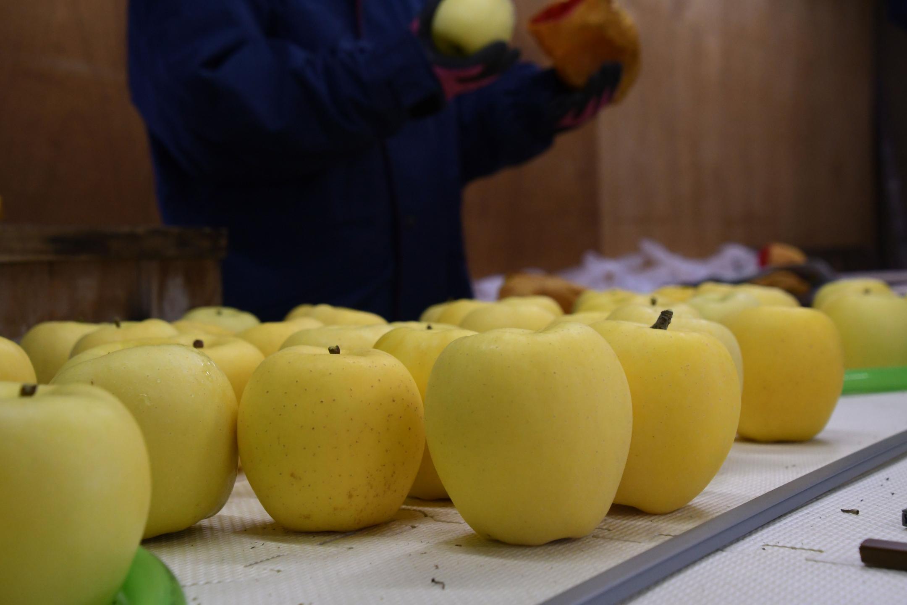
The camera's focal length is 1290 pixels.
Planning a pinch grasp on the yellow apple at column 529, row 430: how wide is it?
8.8 centimetres.
